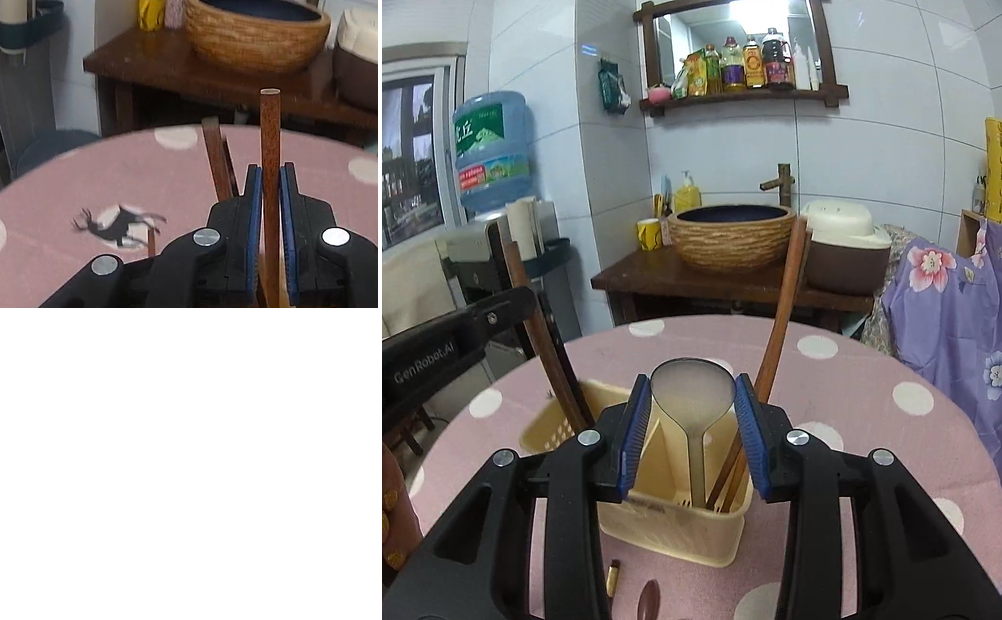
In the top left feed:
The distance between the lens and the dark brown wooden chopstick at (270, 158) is 116 mm.
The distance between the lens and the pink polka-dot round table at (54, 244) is 353 mm.
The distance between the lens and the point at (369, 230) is 383 mm.
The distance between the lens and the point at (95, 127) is 972 mm.
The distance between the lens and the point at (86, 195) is 421 mm.
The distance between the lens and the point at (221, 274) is 77 mm.
